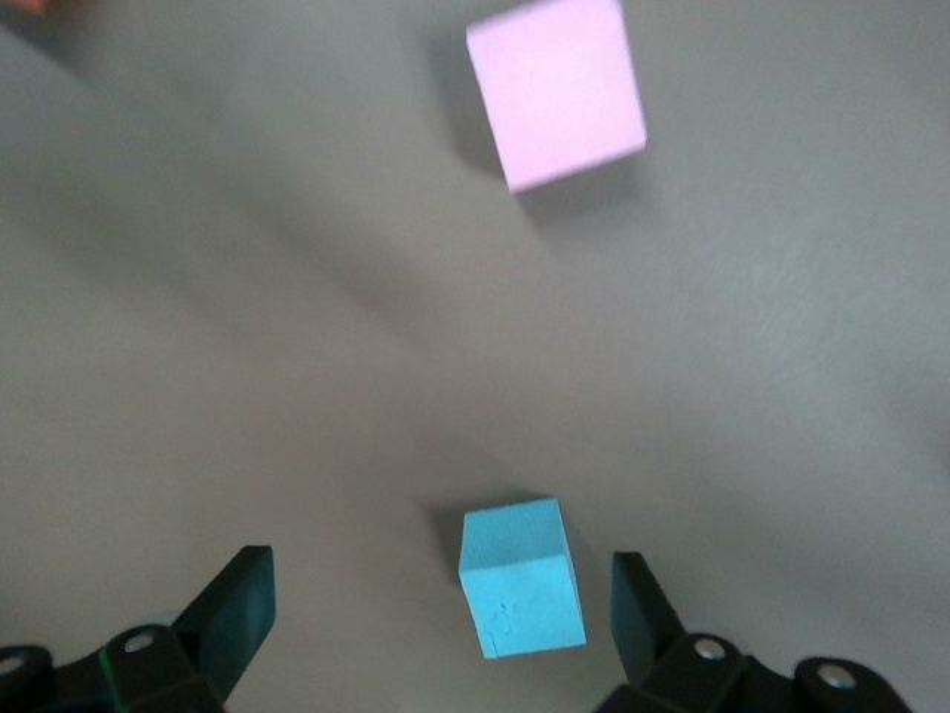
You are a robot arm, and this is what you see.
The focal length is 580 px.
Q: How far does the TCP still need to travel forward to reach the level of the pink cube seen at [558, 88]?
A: Roughly 8.0 cm.
